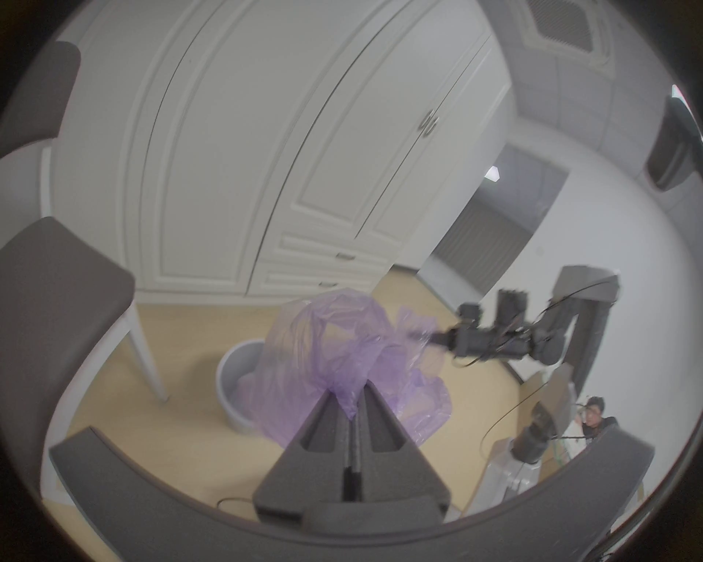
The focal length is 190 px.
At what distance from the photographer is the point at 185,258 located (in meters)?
0.50

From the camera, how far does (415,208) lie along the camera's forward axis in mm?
937

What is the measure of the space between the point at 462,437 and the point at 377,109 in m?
1.59

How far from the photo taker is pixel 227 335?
0.63 metres

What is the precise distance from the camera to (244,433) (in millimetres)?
408

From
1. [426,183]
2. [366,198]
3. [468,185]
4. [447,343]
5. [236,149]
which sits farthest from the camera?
[468,185]

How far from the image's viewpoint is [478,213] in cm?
570.0

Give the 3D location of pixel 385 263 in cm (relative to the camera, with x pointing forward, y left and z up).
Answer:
(113.4, -20.3, 11.3)

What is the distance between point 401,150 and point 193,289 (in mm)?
968

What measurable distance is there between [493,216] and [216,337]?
7529mm

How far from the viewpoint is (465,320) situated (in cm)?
29.7

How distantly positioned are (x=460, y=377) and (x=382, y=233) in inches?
49.17

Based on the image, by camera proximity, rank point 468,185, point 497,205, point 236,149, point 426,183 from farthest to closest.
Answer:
point 497,205 > point 468,185 > point 426,183 > point 236,149

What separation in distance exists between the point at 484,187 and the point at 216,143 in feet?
21.14

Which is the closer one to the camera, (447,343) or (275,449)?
(447,343)

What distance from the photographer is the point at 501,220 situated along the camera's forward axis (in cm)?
513.5

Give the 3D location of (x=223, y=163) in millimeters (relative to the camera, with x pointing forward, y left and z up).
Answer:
(396, 341, 316)

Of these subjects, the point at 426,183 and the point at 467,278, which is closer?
the point at 426,183

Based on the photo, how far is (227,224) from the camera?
517 mm

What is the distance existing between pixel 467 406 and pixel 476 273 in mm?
6076

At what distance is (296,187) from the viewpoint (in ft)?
1.84

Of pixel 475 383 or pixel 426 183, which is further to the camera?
pixel 475 383

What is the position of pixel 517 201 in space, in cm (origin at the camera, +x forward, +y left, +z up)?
(378.6, -442.9, 213.2)
